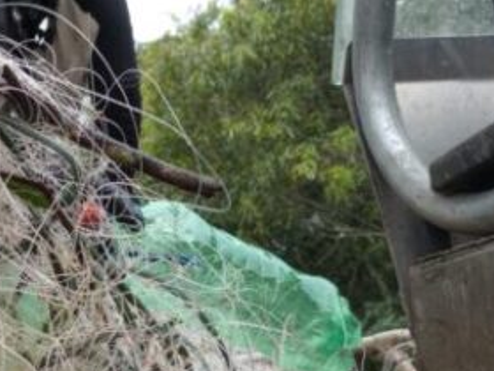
Seen from the camera, the green plastic bag at (240, 294) lies at a depth of 2.95m.
Seen from the camera, the point at (461, 274) lies at a depth of 2.59m.
Seen from the camera, the point at (2, 117) lies at a depth of 2.78m.
Seen from the camera, the point at (482, 45) lies at a depth of 3.03m.
Seen from the camera, the point at (193, 327) lies at a depth of 2.86m.
